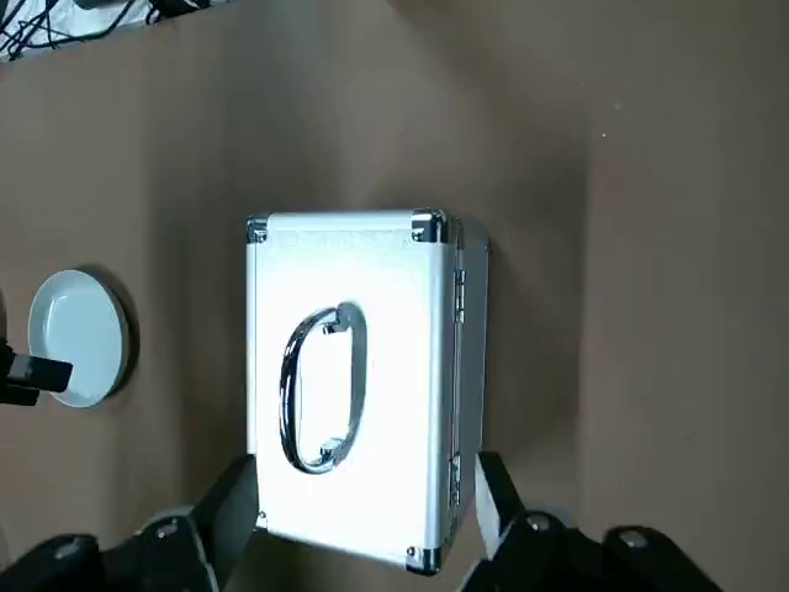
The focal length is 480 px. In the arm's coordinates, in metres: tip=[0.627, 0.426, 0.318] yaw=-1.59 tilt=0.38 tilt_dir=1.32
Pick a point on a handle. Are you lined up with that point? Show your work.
Handle: pixel (323, 387)
Spot straight below the gripper: (508, 346)
Gap right in the picture ≈ -0.105 m
Gap up in the picture ≈ -0.013 m
Picture right, in the arm's axes = (cos(yaw), sin(yaw)) = (cos(-1.59), sin(-1.59)) = (-0.019, -1.000)
Picture up, in the arm's axes = (-sin(yaw), cos(yaw)) = (1.000, -0.019)
Move = gap right · picture right + gap up · picture up = -0.105 · (-0.019, -1.000) + (-0.013) · (1.000, -0.019) = (-0.011, 0.105) m
Target = tip + move = (0.627, 0.426) + (-0.011, 0.105) = (0.616, 0.531) m
Length of the move = √((-0.011)² + 0.105²) = 0.106 m
Lined up (within 0.02 m)? 0.106 ≥ 0.02, so no
